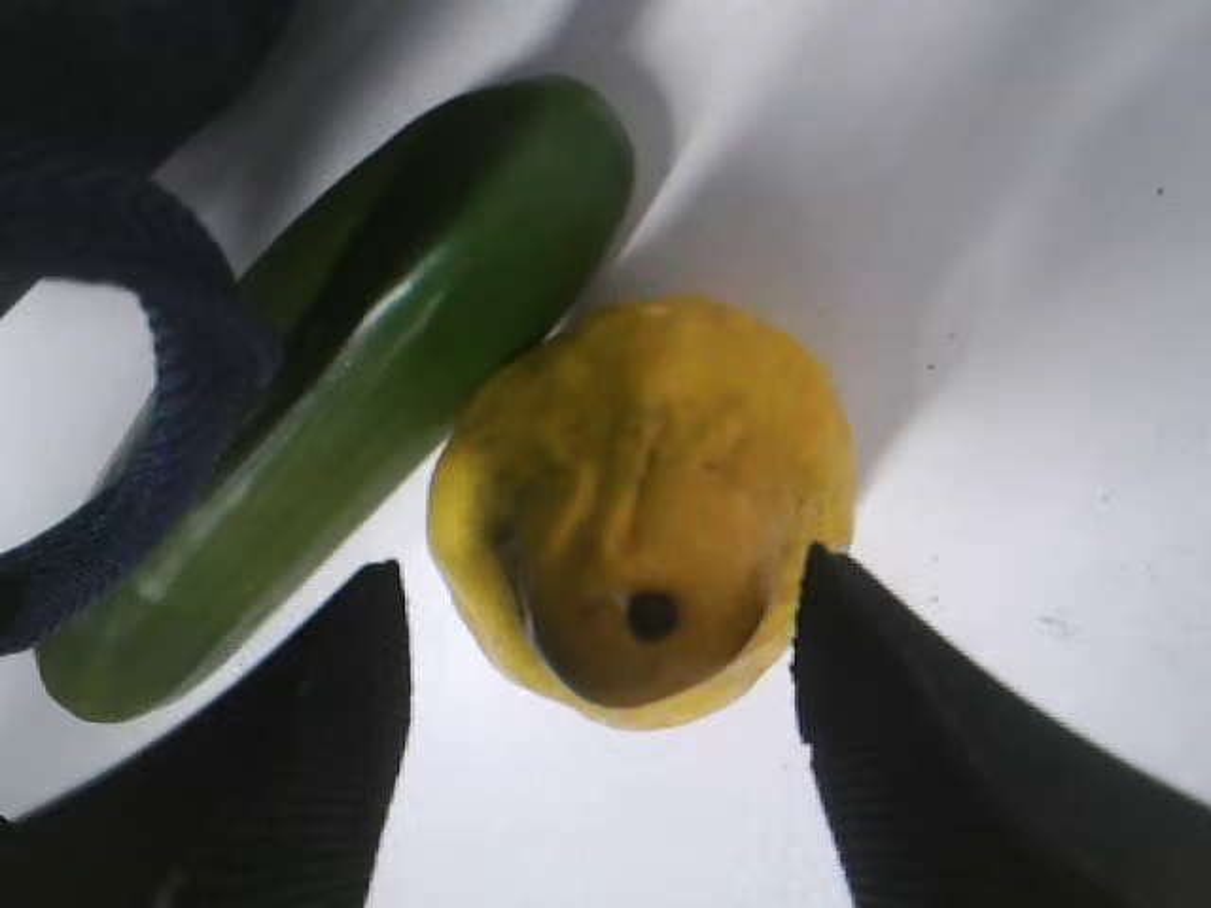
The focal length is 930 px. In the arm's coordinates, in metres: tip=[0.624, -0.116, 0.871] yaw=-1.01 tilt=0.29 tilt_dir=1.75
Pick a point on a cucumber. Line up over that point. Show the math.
Cucumber: pixel (451, 250)
Spot straight below the gripper: (604, 606)
Error right in the picture ≈ -0.034 m
Error up in the picture ≈ 0.042 m
Picture right, in the arm's axes = (cos(yaw), sin(yaw)) = (cos(-1.01), sin(-1.01)) = (0.532, -0.847)
Picture up, in the arm's axes = (-sin(yaw), cos(yaw)) = (0.847, 0.532)
Move = error right × picture right + error up × picture up = -0.034 × (0.532, -0.847) + 0.042 × (0.847, 0.532) = (0.017, 0.051) m
Goal = tip + move = (0.624, -0.116) + (0.017, 0.051) = (0.641, -0.065) m
Distance to move = √(0.017² + 0.051²) = 0.054 m
Lined up to begin with (within 0.02 m)? 0.054 ≥ 0.02, so no
